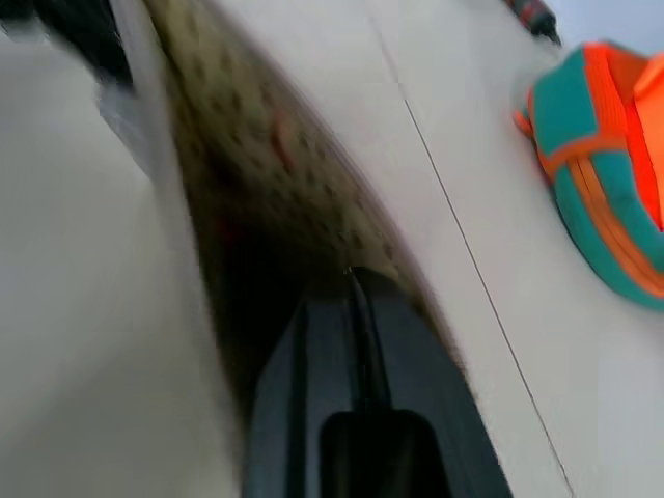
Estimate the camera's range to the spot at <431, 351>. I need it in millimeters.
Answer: Around 66 mm
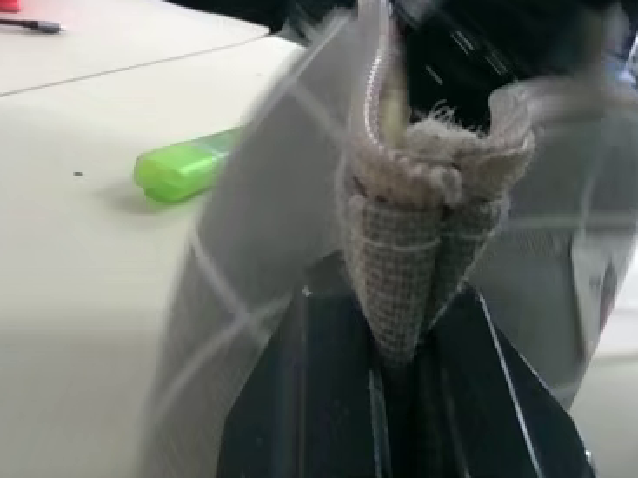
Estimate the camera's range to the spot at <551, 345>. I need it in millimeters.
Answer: Around 123 mm
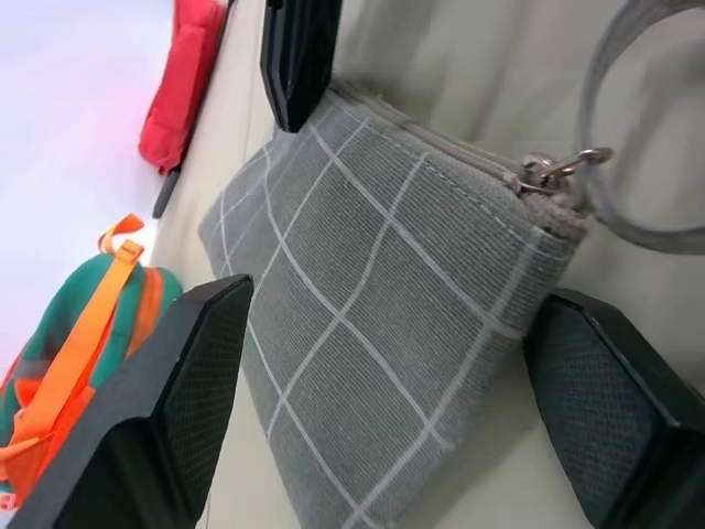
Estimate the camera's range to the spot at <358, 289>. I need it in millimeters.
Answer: Around 121 mm
